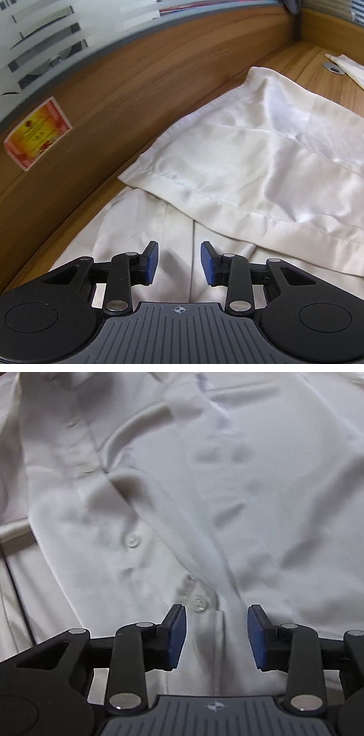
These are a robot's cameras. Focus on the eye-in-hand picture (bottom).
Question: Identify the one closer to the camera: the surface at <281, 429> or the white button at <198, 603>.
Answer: The white button at <198, 603>

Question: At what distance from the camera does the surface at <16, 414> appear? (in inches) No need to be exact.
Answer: 13 inches

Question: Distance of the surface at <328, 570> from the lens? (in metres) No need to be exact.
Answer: 0.18 metres

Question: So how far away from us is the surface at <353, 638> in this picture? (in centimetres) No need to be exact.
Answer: 8 centimetres

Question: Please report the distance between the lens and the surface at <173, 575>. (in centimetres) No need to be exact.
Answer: 21 centimetres

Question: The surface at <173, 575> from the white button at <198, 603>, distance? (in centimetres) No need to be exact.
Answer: 3 centimetres

